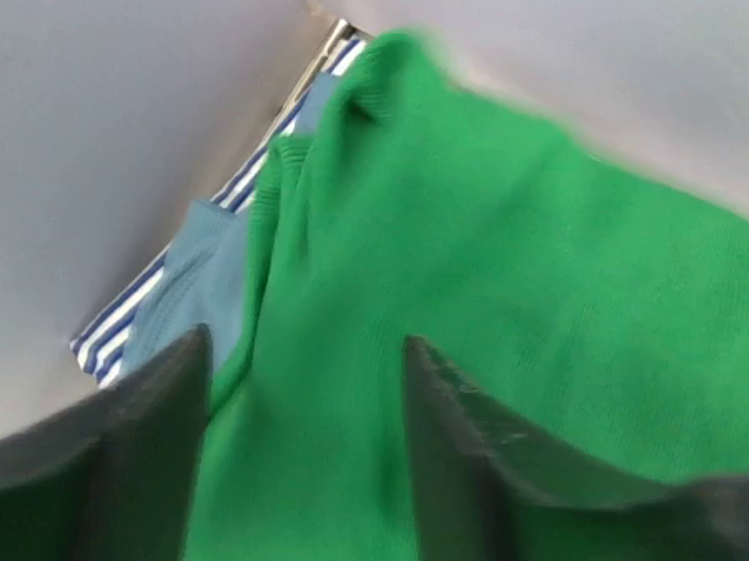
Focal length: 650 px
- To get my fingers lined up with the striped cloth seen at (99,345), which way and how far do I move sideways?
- 0.096 meters left.
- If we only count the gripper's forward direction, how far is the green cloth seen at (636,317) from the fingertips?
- 0.045 meters more.
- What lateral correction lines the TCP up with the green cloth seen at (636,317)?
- Around 0.107 meters right.
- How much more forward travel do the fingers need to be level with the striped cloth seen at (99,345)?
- 0.071 meters along the approach axis.
